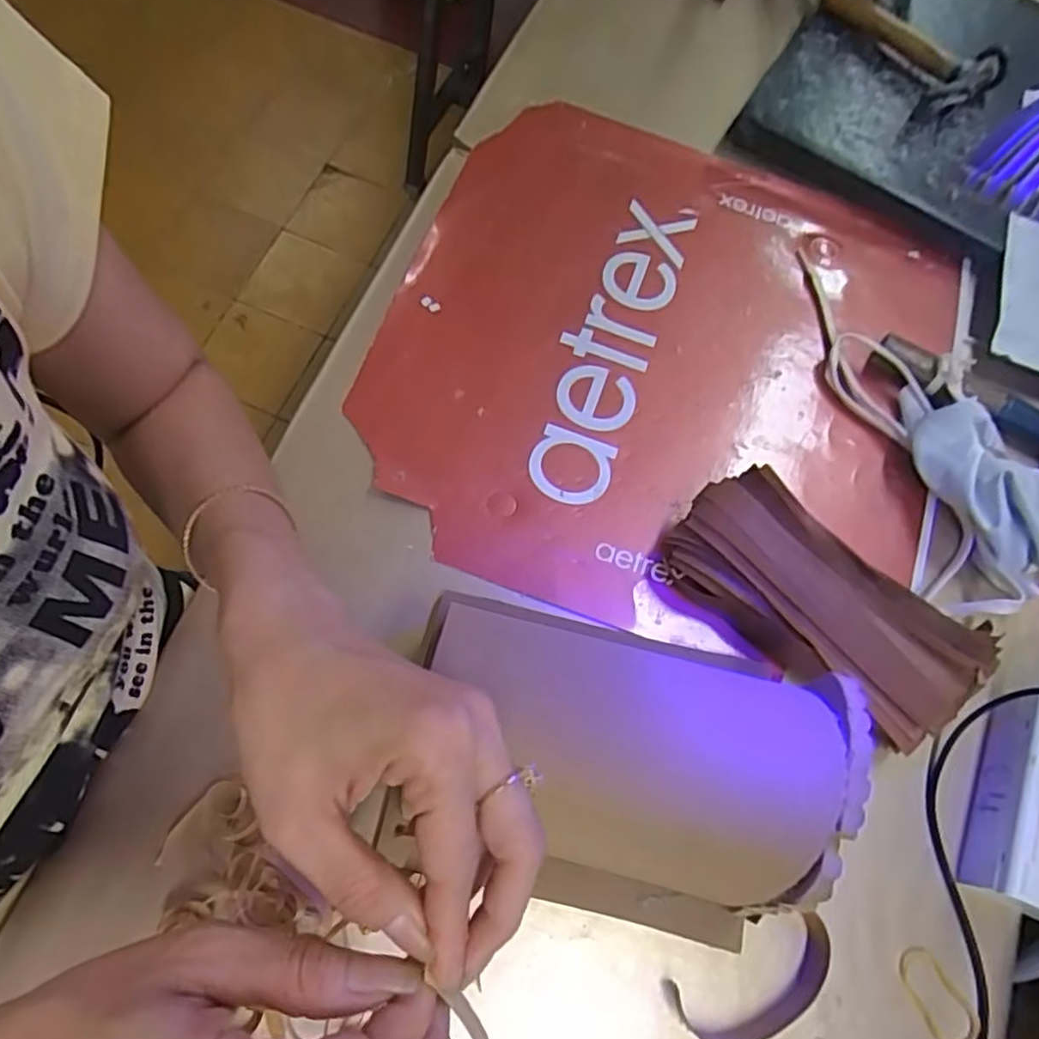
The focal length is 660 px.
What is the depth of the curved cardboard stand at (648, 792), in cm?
33.3
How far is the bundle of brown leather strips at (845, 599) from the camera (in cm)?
40.6
